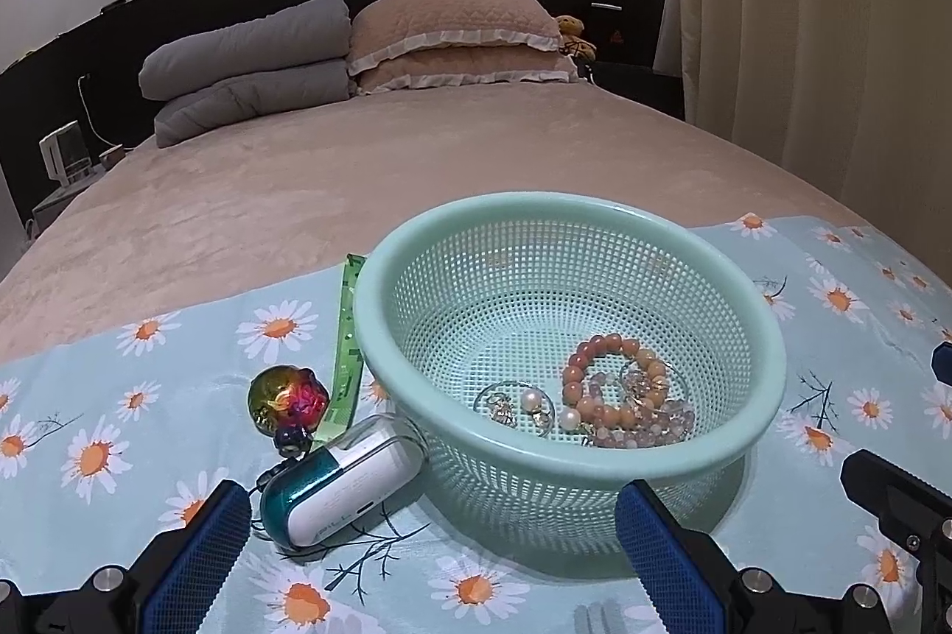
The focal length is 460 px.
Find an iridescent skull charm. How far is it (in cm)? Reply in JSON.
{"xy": [289, 401], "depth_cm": 23.3}
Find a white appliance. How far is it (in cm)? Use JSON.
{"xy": [64, 155], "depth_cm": 108.7}
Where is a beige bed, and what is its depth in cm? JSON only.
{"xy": [359, 173], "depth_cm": 54.5}
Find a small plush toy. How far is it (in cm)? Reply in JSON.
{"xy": [576, 37], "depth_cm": 136.0}
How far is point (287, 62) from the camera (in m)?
1.024
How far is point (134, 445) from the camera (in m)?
0.234
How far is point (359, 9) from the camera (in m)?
1.230
